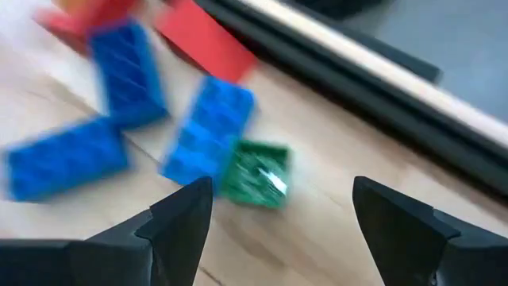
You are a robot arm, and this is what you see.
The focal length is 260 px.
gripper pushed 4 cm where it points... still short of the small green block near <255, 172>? No.
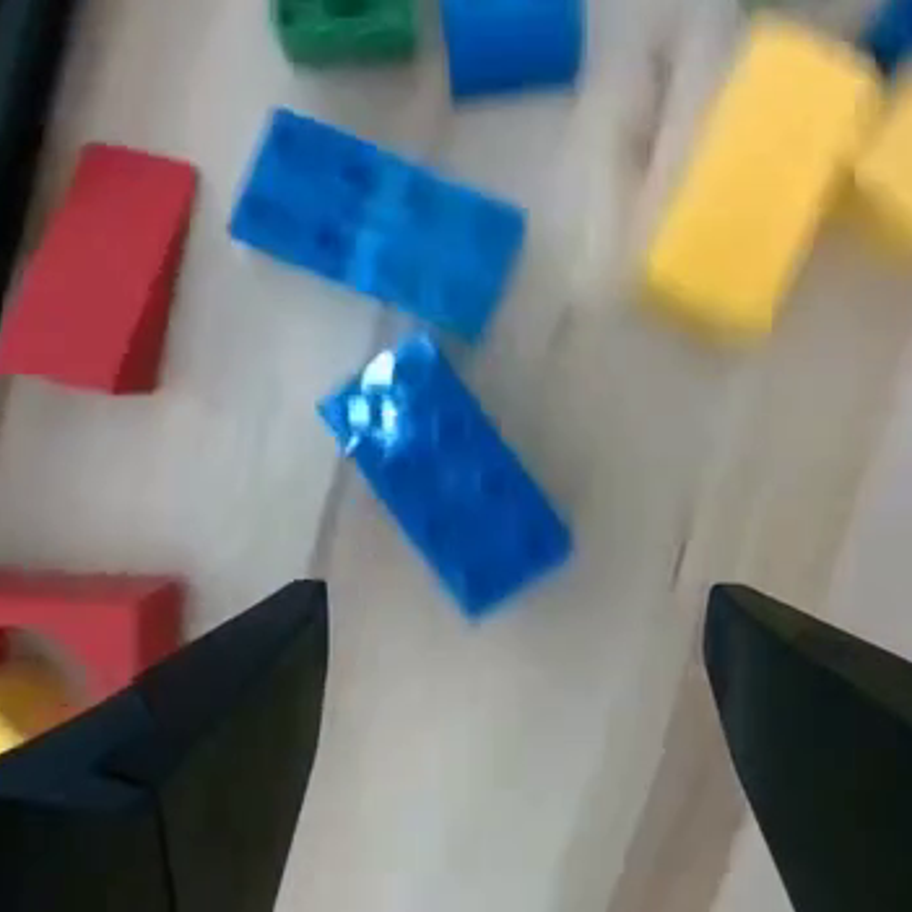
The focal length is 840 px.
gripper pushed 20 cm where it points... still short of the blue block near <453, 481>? No.
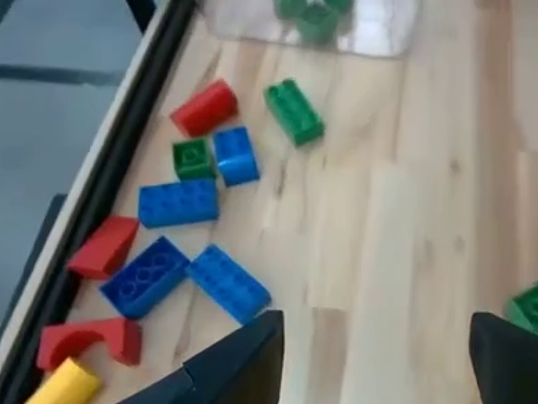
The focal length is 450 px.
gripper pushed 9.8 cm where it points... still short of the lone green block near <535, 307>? Yes.
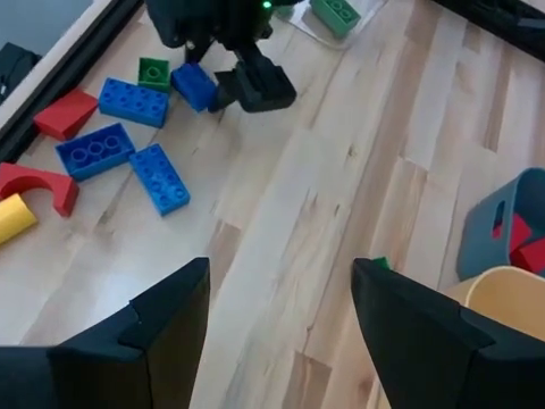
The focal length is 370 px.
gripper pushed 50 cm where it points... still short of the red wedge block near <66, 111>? No.
